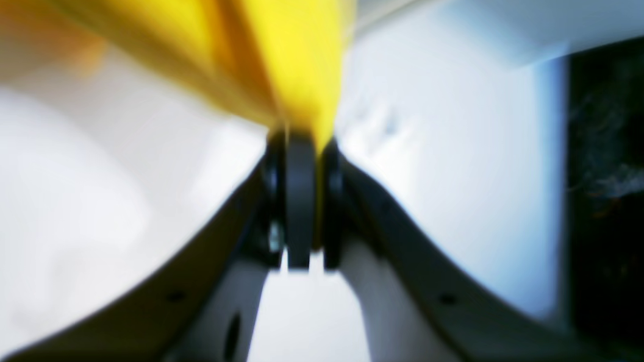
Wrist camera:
I'm trying to figure out if the white table seen at <436, 142> or pixel <280, 170> is closer to the camera. Which?
It looks like pixel <280, 170> is nearer.
Distance from the white table seen at <436, 142> to pixel <400, 253>? No need to be exact.
65 cm or so.
Please report the distance between the lens and pixel <425, 103>. No need to be exact.
Looks like 65 cm.
Of the two, pixel <443, 173> and pixel <57, 83>, which is closest to the camera?
Pretty sure it's pixel <57, 83>.
If you measured straight from pixel <280, 170> to pixel <385, 52> with a ruler, what would you get? No need to be exact.
Just about 56 cm.
